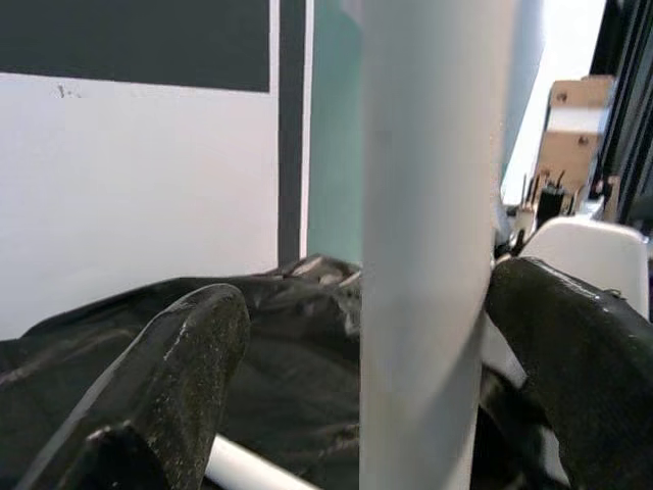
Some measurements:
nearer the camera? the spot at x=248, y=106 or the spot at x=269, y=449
spot at x=269, y=449
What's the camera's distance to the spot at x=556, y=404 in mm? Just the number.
75
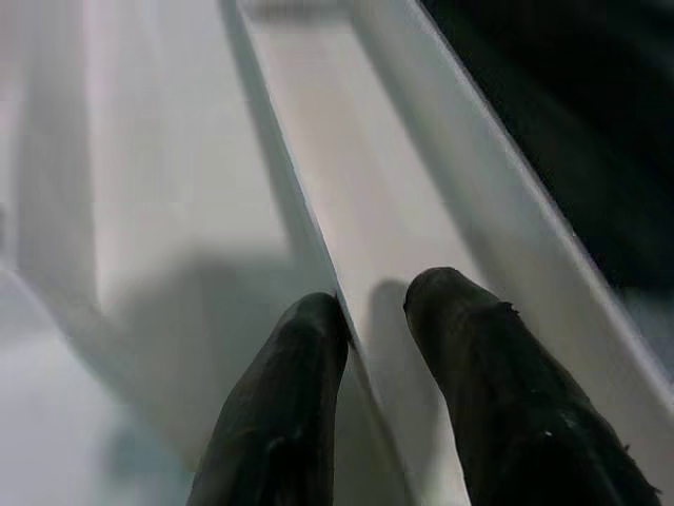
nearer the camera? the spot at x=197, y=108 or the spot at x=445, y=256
spot at x=445, y=256
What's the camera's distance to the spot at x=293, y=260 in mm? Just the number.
125
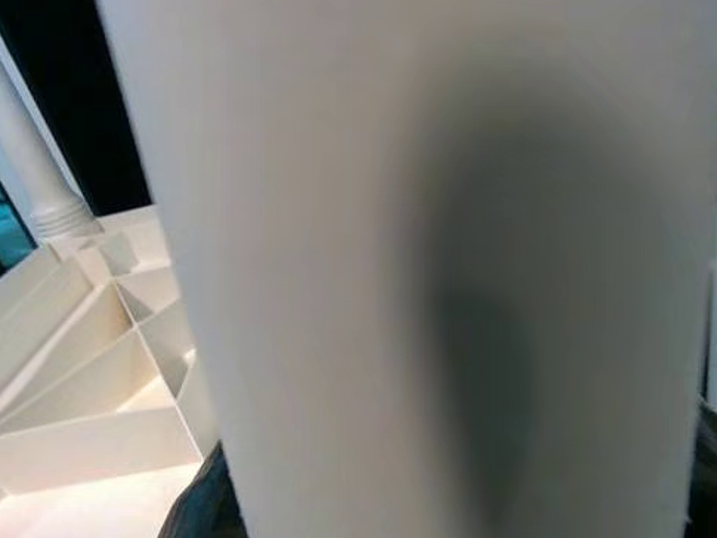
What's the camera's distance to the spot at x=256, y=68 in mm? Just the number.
45
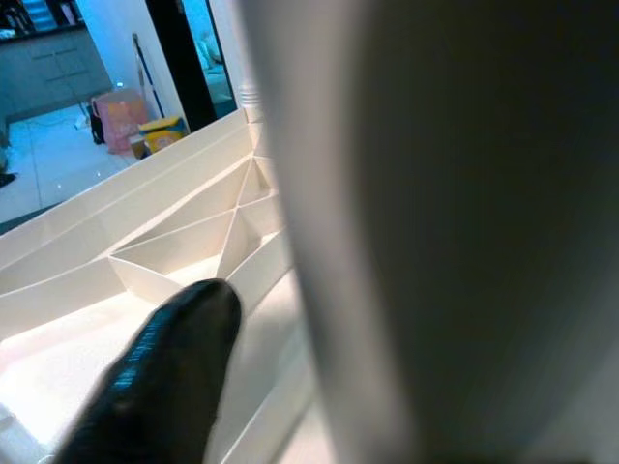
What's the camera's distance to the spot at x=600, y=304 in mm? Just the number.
72
